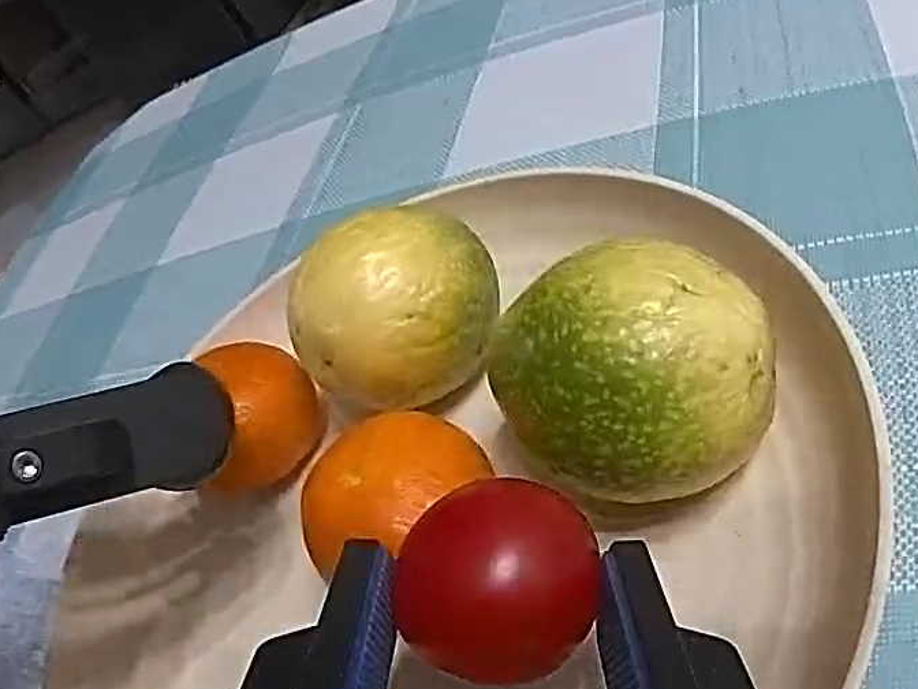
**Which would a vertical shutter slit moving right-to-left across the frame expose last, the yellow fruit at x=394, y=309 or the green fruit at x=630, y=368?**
the yellow fruit

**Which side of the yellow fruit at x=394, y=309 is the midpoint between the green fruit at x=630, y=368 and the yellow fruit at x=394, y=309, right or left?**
right

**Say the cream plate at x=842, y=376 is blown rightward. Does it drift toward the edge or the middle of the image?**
the edge

